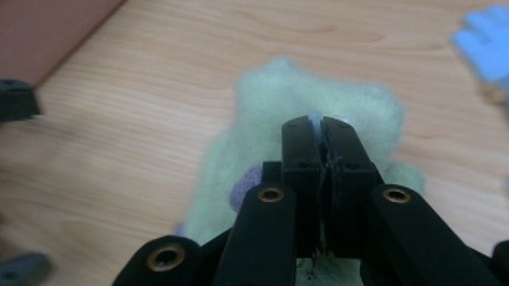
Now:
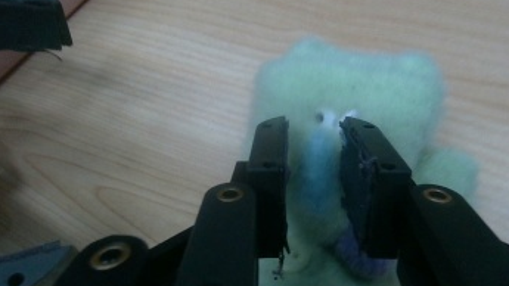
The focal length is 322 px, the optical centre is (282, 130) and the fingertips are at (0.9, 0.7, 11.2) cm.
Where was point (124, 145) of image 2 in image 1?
[86, 187]
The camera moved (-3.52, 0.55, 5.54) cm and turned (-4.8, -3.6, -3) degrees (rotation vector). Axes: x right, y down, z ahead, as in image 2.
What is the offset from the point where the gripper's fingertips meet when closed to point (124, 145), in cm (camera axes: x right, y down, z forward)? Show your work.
In image 1: (86, 187)
Lens distortion: small, but the shift is too small to rely on once the turn is undone
Depth by eye ≈ 16.6 cm
Right of the camera = (x − centre x) × depth ÷ focal length = (124 − 282) × 16.6 ÷ 322 = -8.1 cm
Down from the camera = (y − centre y) × depth ÷ focal length = (145 − 130) × 16.6 ÷ 322 = 0.8 cm
Offset = (right, down, depth) − fingertips = (-8.1, 0.8, 16.6) − (0.9, 0.7, 11.2) = (-9.0, 0.1, 5.4) cm
Would closing now pinch that exact spot? no
